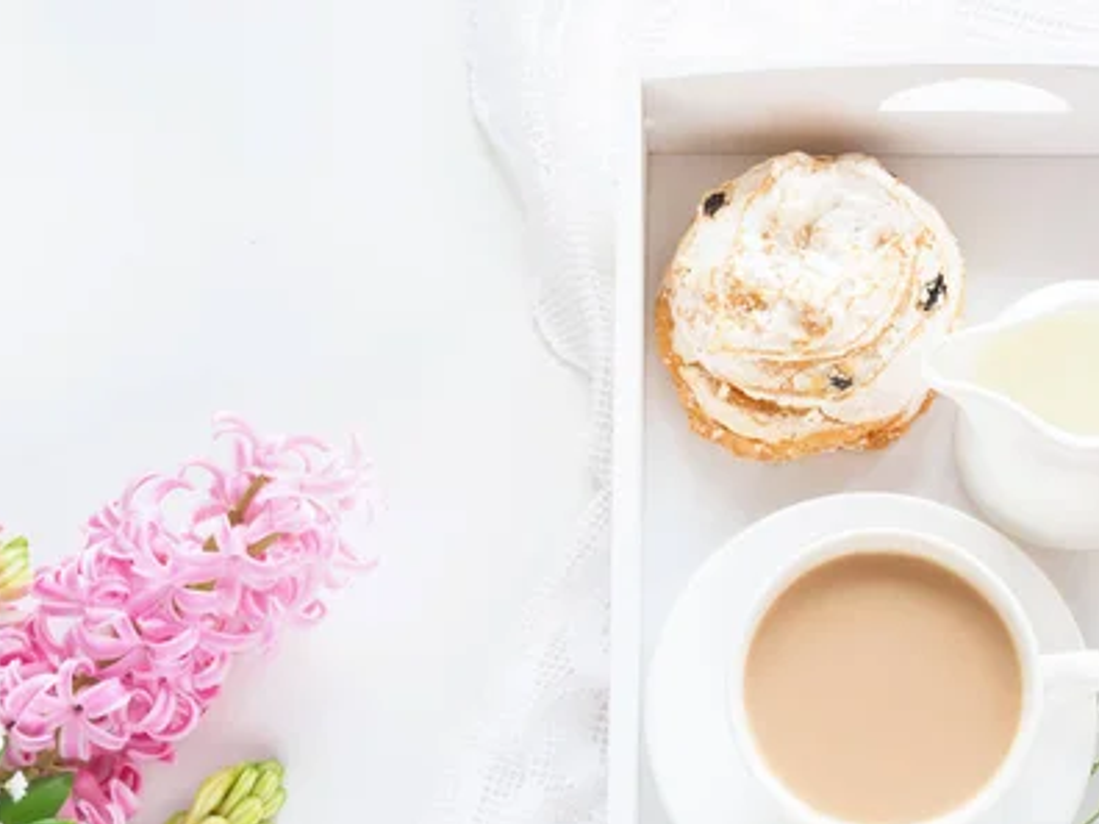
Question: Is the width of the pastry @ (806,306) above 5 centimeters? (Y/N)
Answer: Y

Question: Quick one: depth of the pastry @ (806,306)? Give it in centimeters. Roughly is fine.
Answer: About 105 centimeters

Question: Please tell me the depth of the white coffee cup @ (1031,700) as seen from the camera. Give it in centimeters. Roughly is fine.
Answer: About 100 centimeters

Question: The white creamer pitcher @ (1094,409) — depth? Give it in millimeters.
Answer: About 1043 millimeters

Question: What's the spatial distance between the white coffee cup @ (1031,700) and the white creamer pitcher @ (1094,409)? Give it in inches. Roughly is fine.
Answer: About 4 inches

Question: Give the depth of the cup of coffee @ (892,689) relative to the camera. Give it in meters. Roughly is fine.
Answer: About 1.03 meters

